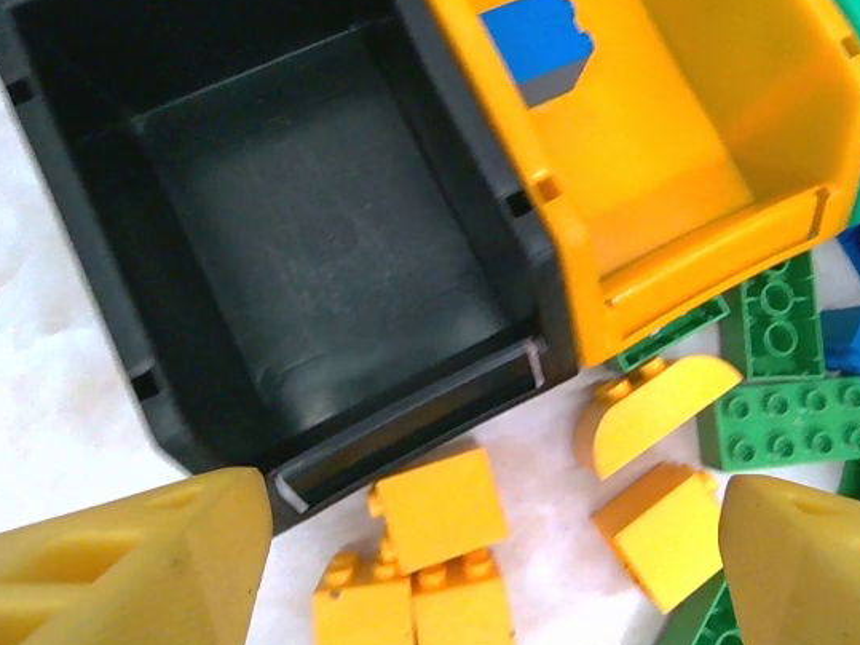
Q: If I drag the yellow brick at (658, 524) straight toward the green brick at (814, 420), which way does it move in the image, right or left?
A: Right.
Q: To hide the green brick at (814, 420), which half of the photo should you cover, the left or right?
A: Right.
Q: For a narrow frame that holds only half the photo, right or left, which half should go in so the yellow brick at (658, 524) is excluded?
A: Left.
